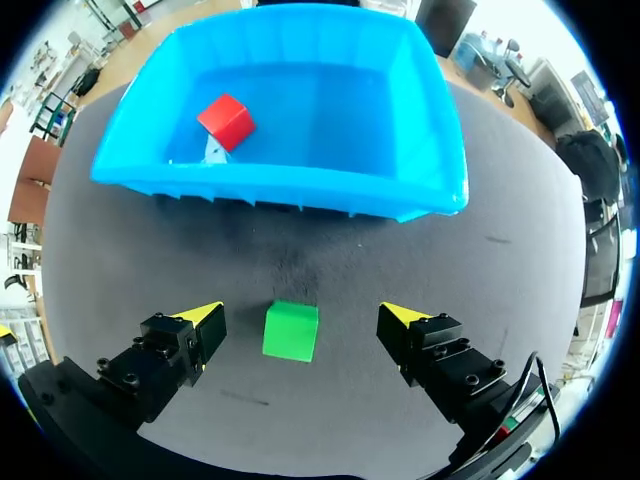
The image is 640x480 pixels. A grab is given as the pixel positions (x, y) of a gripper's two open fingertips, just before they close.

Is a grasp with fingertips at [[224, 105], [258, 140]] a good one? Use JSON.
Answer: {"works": true}

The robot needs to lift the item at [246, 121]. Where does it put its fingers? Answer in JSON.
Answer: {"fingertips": [[213, 170], [249, 95]]}

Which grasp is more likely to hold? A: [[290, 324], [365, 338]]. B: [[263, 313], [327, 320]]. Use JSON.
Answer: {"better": "B", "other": "finger_hits_object"}

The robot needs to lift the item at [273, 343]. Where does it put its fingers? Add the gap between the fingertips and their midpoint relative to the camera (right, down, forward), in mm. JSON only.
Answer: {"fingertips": [[255, 318], [332, 330]], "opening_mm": 52, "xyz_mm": [-10, 61, 132]}

